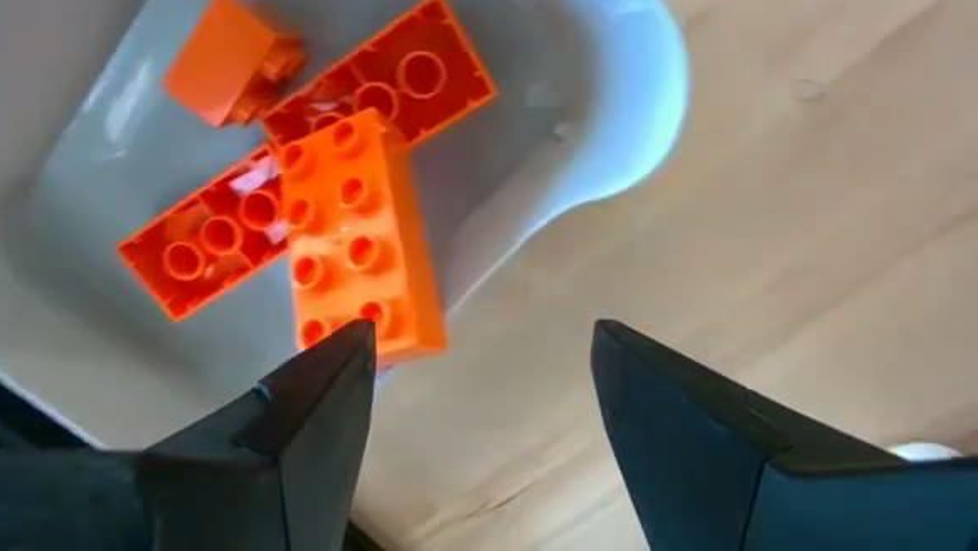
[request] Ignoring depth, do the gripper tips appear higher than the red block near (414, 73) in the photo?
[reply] no
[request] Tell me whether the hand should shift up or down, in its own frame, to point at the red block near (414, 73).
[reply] up
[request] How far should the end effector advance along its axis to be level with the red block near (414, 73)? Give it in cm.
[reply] 6.7
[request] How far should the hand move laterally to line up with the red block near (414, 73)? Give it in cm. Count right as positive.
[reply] -1.8
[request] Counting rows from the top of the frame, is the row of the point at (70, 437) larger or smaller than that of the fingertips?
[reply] larger
